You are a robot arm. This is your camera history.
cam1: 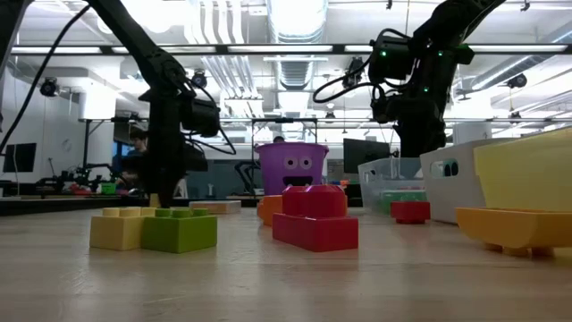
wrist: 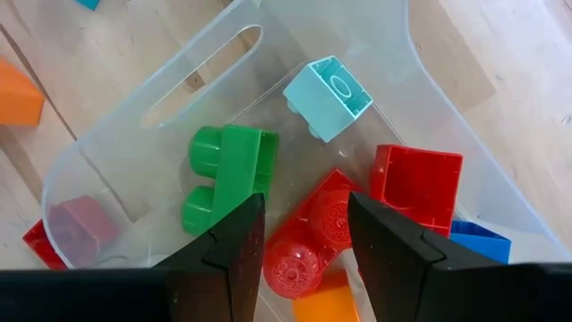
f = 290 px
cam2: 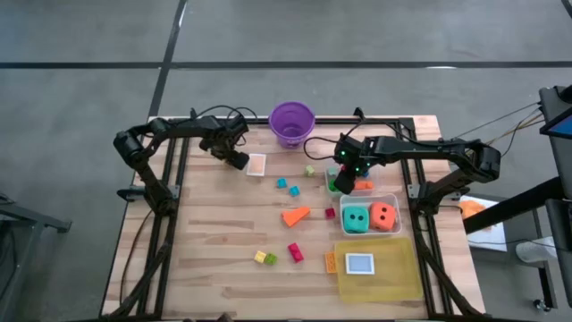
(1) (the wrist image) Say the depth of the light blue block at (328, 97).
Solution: 5.1 inches
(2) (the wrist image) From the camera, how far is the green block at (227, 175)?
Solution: 5.4 inches
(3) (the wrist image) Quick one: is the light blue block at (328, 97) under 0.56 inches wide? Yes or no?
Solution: no
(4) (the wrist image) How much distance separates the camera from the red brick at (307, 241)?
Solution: 5.2 inches
